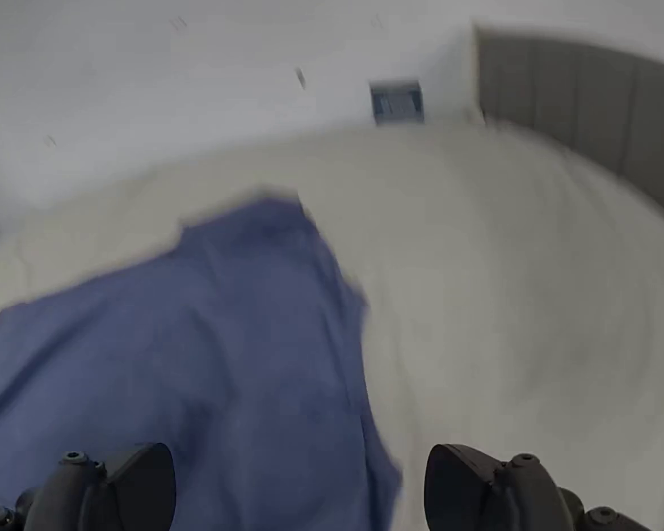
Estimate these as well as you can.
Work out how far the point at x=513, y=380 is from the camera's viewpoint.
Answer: 25.4 cm.
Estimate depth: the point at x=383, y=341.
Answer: 30.9 cm.
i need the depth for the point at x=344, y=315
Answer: 34.2 cm.
